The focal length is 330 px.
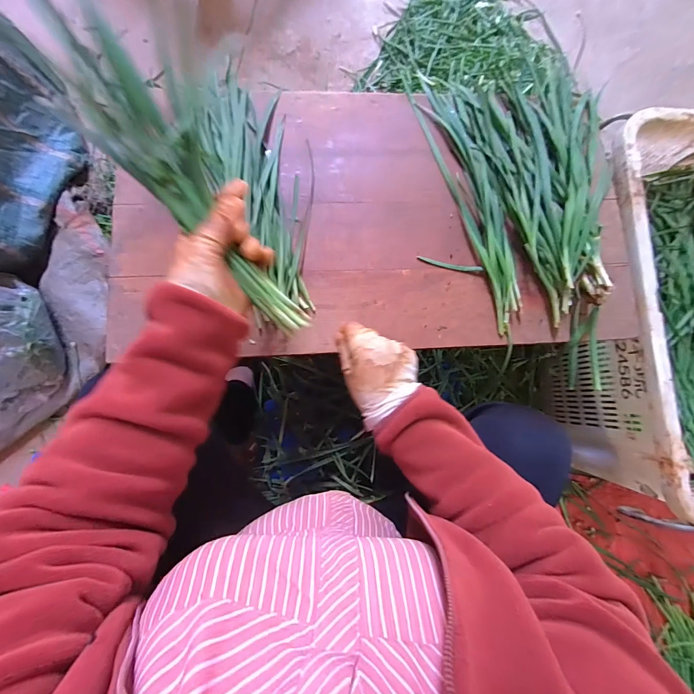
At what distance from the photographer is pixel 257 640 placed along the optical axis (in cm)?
17.2

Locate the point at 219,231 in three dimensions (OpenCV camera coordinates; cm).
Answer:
(-10.8, -9.7, 28.0)

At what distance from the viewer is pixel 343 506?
1.258 feet

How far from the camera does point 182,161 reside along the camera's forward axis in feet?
0.956

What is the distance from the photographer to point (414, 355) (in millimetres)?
357

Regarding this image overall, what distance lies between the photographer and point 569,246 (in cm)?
45.7

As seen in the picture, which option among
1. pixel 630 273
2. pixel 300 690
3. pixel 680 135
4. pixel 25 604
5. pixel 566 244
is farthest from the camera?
pixel 680 135

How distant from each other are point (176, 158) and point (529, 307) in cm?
47.6

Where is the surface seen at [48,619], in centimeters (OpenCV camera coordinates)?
(-15.8, 14.4, 17.6)

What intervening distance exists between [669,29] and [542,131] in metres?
1.011

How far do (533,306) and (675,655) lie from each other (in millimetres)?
875

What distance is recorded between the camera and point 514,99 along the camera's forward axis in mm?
551

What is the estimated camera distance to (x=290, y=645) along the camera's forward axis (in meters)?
0.174

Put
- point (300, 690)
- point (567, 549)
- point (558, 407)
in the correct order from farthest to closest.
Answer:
point (558, 407) > point (567, 549) > point (300, 690)

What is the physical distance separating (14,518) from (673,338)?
950mm

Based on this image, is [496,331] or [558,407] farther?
[558,407]

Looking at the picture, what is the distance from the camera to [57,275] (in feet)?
2.437

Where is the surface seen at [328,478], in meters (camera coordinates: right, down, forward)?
(-0.036, 0.265, 0.670)

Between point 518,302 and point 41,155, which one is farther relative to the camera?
point 41,155

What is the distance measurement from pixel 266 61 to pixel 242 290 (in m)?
0.979

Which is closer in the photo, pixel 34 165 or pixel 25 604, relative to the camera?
pixel 25 604

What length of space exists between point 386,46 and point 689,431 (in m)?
1.166

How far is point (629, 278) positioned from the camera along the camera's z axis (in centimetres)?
51.5
